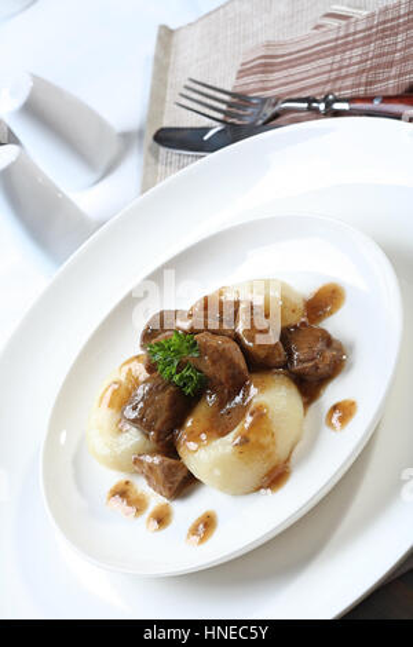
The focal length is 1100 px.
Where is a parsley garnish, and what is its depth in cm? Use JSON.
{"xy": [174, 359], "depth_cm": 61.1}
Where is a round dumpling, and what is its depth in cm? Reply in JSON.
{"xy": [248, 438], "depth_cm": 58.7}
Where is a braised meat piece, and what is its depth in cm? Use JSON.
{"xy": [157, 409], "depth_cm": 61.1}
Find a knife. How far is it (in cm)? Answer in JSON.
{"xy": [207, 136], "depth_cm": 81.1}
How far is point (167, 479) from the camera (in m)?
0.595
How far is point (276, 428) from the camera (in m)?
0.583
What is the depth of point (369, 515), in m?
0.529
